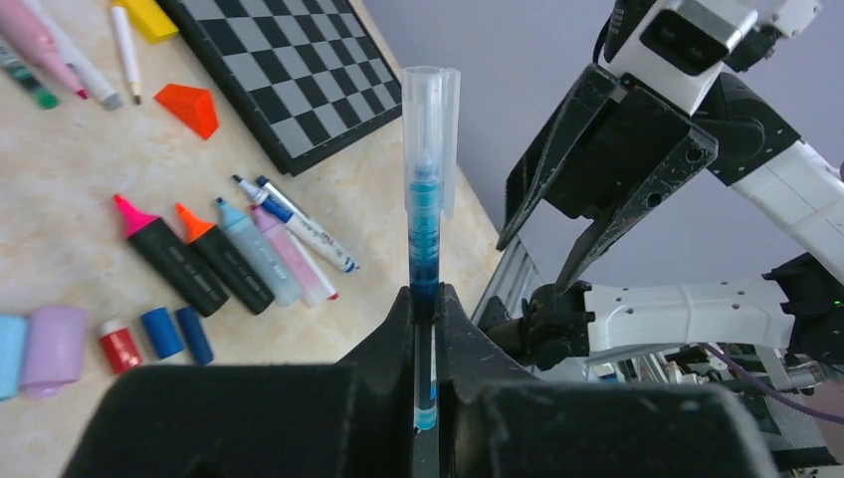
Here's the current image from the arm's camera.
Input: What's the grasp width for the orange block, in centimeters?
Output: 3.1
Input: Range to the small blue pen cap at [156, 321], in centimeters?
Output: 26.7
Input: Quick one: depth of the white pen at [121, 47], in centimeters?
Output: 32.7
